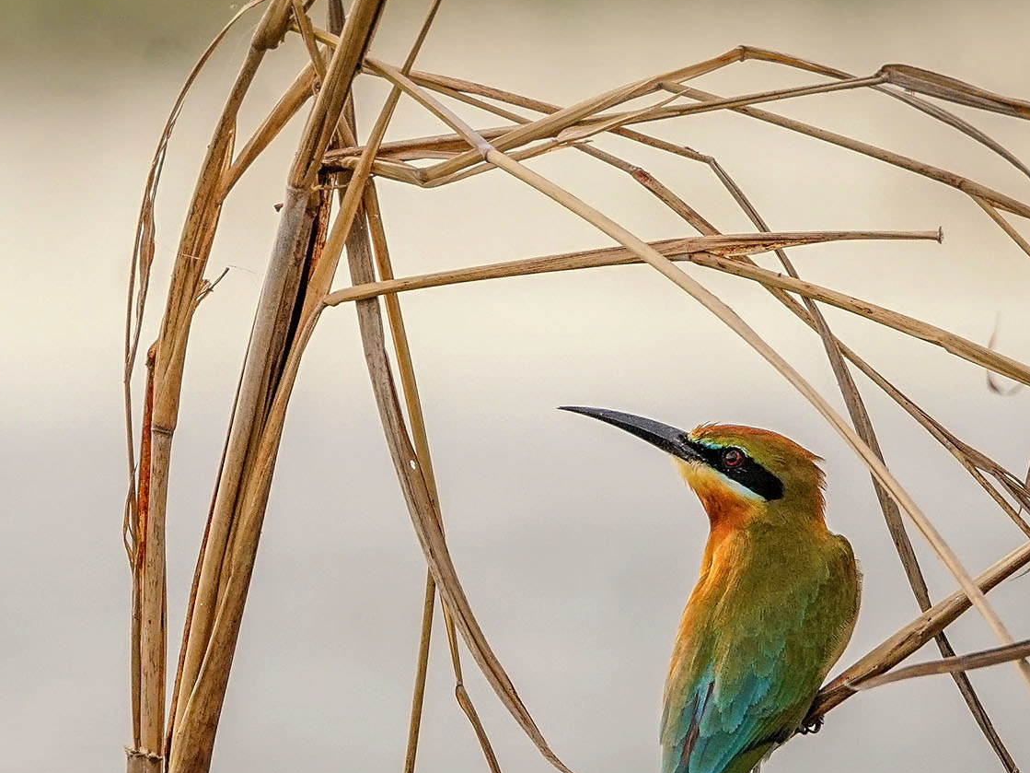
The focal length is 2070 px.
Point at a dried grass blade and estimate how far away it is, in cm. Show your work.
Location: (630, 258)
Opposite edges: (326, 297), (933, 230)
Apparent size = sqrt((933 - 326)^2 + (297 - 230)^2) = 611 px
True size: about 20.1 cm
Depth = focal length * true size / apparent size = 2070 * 20.1 / 611 = 68.1 cm
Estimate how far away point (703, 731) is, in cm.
96.8
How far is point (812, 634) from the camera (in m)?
1.040
